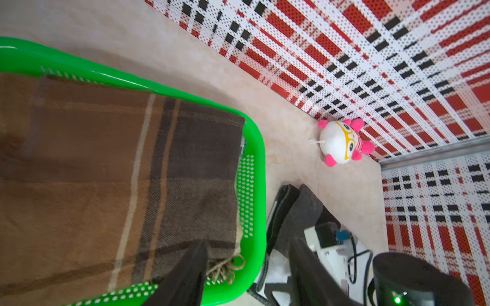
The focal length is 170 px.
[request] How much more forward travel do the fingers need to be level with the green basket at (x=256, y=149)?
[A] 227 millimeters [B] 112 millimeters
[reply] A
[request] How much further along its pointing direction must the tool tip go to reach the level of the folded brown plaid scarf at (x=110, y=169)?
[A] 63 millimeters [B] 108 millimeters
[reply] B
[request] Please say if the green basket at (x=256, y=149) is on the left or right of the tool.
[A] left [B] right
[reply] B
[request] What's the horizontal offset of the folded brown plaid scarf at (x=110, y=169) from the tool tip in this view?
[A] right by 159 millimeters [B] left by 159 millimeters
[reply] B
